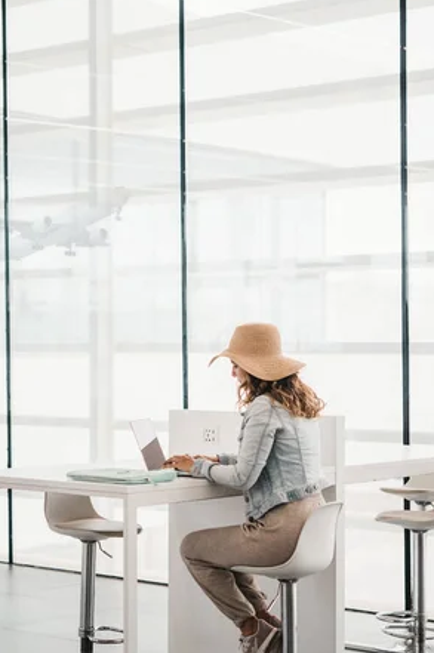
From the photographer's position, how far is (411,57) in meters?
7.52

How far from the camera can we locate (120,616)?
7.39 meters

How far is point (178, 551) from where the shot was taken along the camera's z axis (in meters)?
5.79

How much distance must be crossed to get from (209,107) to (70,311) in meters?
1.76

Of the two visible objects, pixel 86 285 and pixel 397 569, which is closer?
pixel 397 569

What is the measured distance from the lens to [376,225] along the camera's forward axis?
771cm

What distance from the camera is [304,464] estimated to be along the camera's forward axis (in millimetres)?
4840

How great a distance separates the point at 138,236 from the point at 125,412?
1177mm

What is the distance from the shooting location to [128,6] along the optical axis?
893cm

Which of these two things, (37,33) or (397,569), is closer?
(397,569)

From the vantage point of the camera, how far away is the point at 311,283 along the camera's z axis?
8.09 metres

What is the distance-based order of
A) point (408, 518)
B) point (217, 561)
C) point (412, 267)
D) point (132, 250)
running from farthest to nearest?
point (132, 250), point (412, 267), point (408, 518), point (217, 561)

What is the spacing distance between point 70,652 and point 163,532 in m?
2.55

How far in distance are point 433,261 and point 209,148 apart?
1789 mm

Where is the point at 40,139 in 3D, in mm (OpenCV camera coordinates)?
(-1202, -1273, 9307)

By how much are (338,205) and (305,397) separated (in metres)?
3.22

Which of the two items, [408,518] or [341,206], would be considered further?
[341,206]

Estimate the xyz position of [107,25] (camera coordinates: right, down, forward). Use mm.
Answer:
(-726, -1991, 9045)

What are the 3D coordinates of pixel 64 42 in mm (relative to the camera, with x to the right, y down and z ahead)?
(-1032, -1924, 9235)

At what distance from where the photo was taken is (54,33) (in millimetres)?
9265

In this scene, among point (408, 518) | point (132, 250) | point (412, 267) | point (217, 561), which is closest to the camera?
point (217, 561)

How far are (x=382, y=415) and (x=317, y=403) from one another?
288cm

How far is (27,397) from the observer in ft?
31.0
